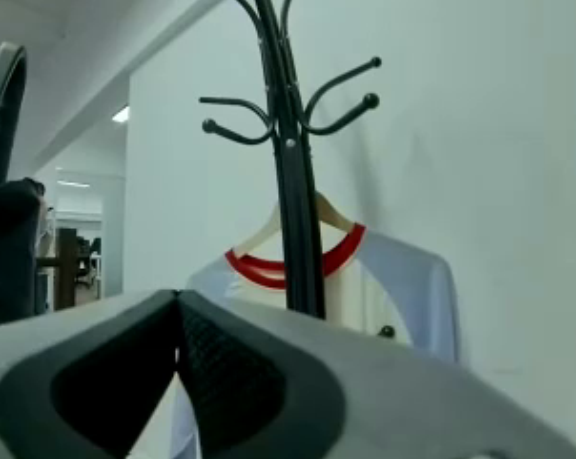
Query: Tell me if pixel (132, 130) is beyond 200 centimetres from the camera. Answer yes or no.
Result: no
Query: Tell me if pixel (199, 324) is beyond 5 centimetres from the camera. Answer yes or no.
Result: yes
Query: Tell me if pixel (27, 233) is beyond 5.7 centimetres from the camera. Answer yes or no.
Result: yes
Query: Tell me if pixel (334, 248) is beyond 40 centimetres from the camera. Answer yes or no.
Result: yes
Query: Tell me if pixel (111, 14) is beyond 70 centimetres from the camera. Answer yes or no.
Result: yes
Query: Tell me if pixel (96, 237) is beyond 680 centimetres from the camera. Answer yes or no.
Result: no
